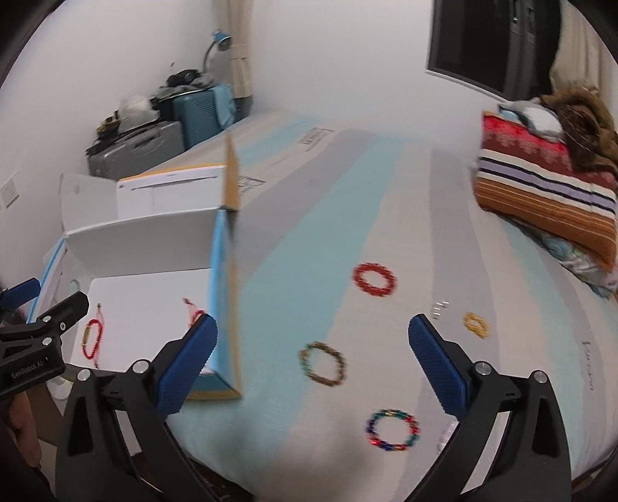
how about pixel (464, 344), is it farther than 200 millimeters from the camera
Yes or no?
yes
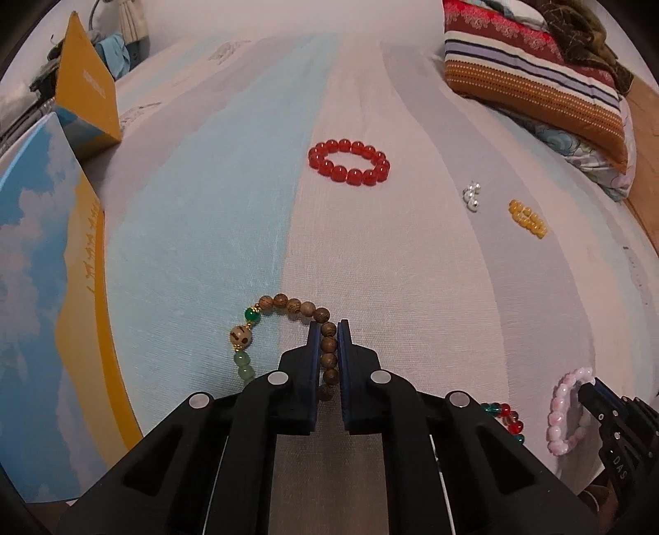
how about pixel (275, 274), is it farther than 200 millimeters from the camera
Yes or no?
no
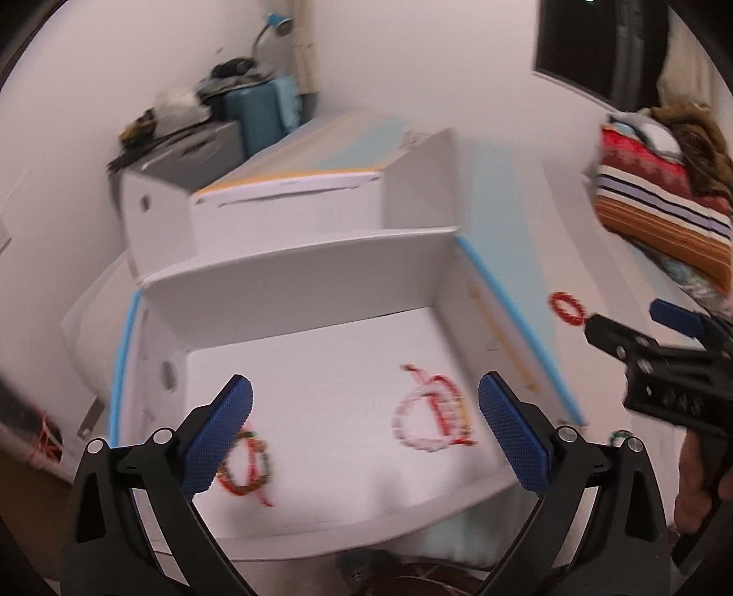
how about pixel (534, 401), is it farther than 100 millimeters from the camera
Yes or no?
yes
